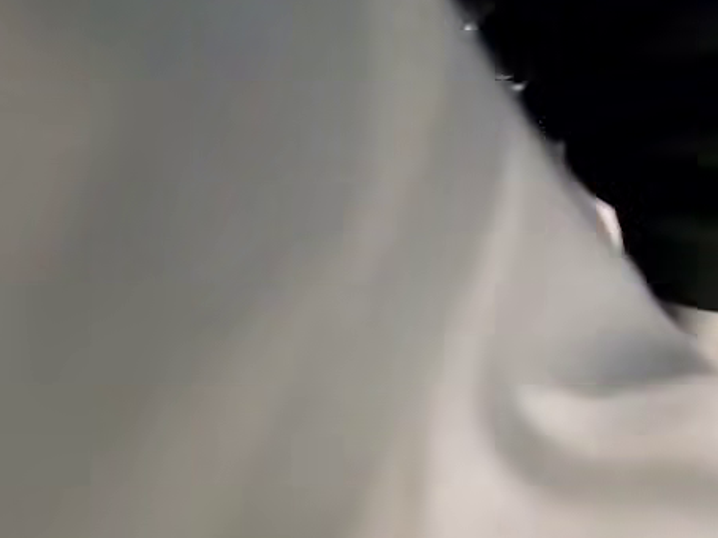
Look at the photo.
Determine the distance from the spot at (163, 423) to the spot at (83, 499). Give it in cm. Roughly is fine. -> 3 cm
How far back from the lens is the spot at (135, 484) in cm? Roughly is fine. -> 15 cm
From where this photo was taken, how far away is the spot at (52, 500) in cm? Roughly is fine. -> 15 cm
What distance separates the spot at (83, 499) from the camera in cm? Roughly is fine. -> 15 cm
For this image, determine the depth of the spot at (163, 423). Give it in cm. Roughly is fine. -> 15 cm
